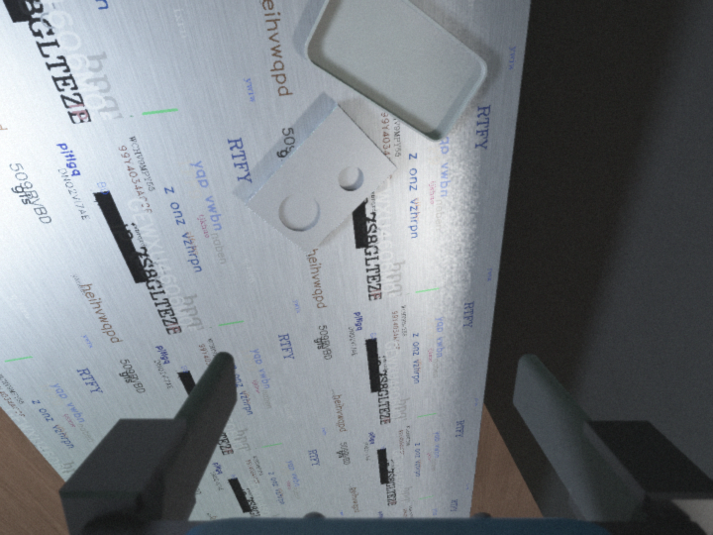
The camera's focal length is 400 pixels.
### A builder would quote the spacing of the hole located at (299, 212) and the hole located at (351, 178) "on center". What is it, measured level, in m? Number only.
0.058

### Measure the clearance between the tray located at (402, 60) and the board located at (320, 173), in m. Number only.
0.014

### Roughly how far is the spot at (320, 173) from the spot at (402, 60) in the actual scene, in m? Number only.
0.116

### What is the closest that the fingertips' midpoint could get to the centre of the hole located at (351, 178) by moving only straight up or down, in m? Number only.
0.027

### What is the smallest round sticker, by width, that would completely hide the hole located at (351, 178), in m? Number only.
0.024

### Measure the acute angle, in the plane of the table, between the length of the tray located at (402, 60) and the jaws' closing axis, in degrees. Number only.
30

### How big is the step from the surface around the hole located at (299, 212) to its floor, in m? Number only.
0.003

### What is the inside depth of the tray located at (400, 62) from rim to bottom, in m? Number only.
0.008

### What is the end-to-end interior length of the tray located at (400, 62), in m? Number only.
0.141

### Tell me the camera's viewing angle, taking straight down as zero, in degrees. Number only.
33

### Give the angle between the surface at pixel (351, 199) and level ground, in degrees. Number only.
0

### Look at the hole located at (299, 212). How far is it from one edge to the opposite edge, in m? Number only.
0.039

